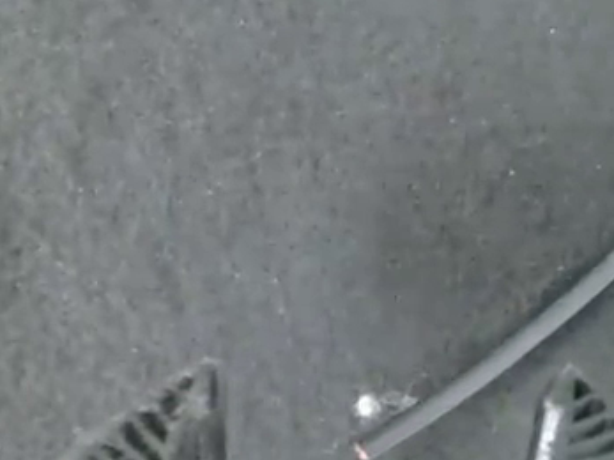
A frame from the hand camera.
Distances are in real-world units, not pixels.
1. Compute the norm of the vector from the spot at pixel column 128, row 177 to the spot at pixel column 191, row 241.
0.7 inches
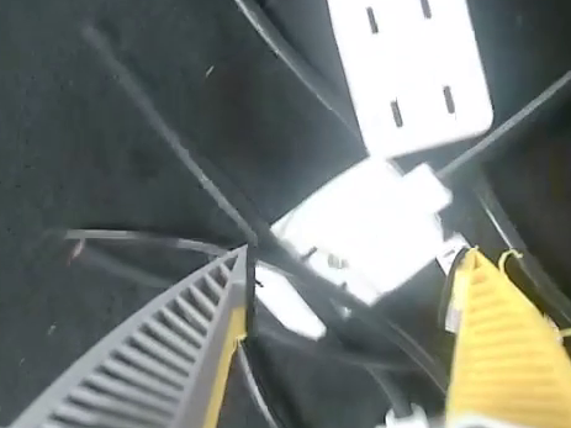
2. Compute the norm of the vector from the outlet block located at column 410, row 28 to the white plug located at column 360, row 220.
1.9 inches
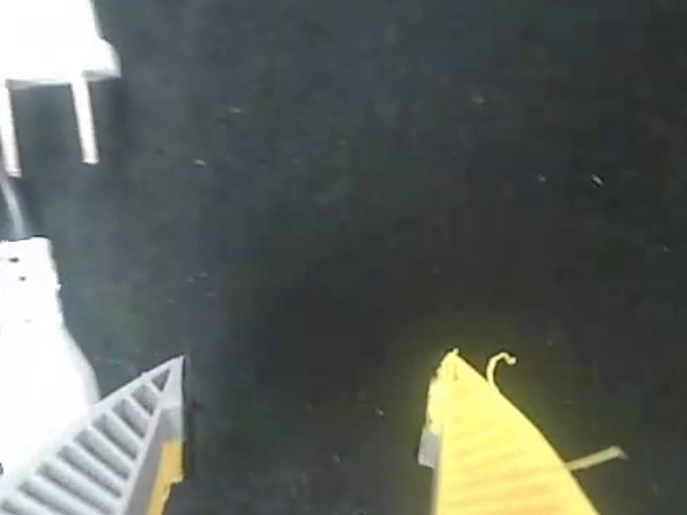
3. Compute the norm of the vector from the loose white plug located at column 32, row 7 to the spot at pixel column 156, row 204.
1.5 inches
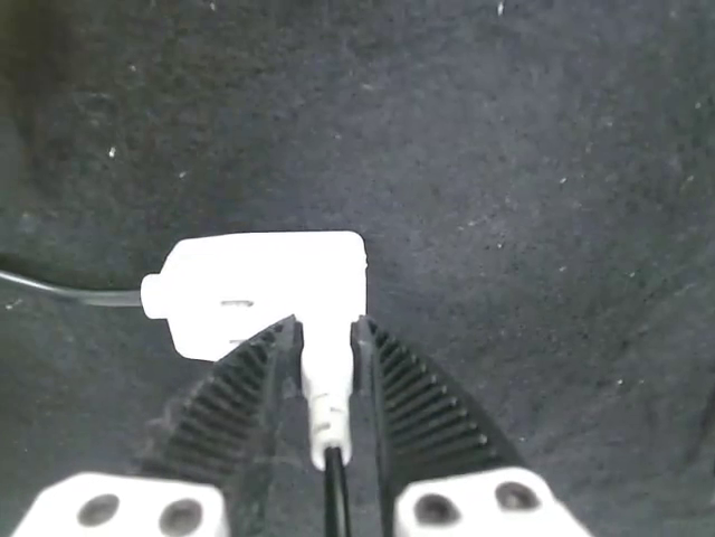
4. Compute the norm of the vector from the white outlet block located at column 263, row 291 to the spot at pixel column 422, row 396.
1.9 inches
